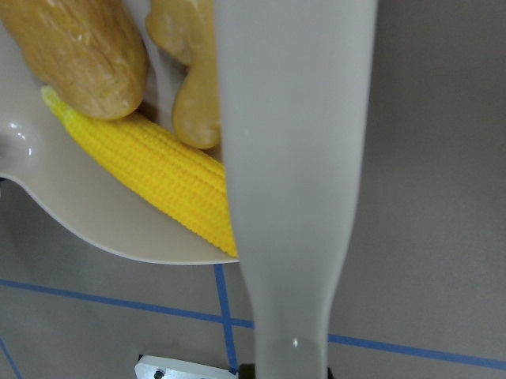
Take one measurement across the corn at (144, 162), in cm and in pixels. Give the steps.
Actual size: about 5.0 cm
Edges: (128, 188), (166, 130)
Size in the image = sqrt((166 - 128)^2 + (188 - 130)^2) = 69 px
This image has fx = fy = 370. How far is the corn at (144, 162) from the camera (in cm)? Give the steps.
Distance from the camera = focal length * actual size / size in the image = 370 * 5.0 / 69 = 26.8 cm
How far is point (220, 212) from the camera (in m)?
0.24
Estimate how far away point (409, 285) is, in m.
0.31
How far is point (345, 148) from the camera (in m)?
0.11
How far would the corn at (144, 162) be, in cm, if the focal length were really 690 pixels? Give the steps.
Distance from the camera = focal length * actual size / size in the image = 690 * 5.0 / 69 = 50.0 cm
